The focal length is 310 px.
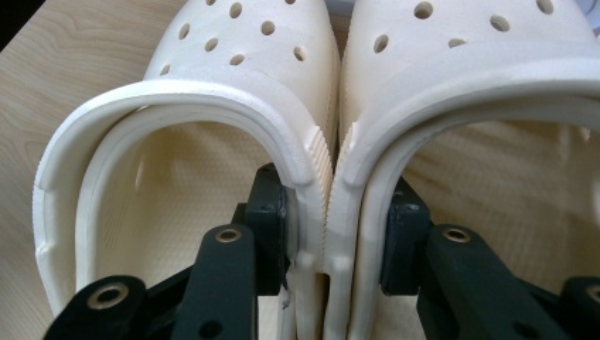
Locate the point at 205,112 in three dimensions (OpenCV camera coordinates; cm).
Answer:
(-2.5, -1.6, 8.4)

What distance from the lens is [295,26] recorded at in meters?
0.14

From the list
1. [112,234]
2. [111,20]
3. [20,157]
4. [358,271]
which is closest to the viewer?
[358,271]

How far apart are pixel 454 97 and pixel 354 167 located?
1.05 inches

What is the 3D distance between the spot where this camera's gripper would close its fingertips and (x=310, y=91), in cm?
4.2

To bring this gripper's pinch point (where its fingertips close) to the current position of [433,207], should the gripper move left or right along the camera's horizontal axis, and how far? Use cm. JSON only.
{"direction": "right", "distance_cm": 5.5}

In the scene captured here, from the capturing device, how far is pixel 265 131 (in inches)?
3.24

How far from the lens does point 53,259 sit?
0.10 metres

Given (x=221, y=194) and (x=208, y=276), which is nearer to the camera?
(x=208, y=276)

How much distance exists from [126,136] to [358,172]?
0.232 ft

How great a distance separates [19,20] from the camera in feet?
1.15

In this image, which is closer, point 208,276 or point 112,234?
point 208,276

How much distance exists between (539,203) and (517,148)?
0.03m

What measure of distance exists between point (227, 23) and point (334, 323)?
0.13 m

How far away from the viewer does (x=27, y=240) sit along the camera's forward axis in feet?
0.73

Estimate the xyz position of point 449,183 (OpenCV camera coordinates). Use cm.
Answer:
(7.3, 0.7, 14.9)

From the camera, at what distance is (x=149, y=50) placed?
264 millimetres

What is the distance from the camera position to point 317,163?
0.08 m

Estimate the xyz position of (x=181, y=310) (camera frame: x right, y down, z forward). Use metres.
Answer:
(-0.019, 0.023, 0.049)

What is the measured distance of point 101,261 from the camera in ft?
0.41

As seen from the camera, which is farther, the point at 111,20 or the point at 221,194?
the point at 111,20

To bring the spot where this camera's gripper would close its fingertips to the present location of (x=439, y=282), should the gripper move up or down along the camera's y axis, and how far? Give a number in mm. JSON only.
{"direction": "down", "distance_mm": 17}

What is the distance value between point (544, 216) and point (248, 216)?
12.5 cm

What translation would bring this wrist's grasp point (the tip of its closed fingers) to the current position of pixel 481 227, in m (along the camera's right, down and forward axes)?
(0.070, 0.018, 0.020)

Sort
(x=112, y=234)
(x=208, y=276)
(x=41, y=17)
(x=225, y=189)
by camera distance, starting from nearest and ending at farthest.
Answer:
(x=208, y=276)
(x=112, y=234)
(x=225, y=189)
(x=41, y=17)

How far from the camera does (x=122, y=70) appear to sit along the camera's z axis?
0.867ft

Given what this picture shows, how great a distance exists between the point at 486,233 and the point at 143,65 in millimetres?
271
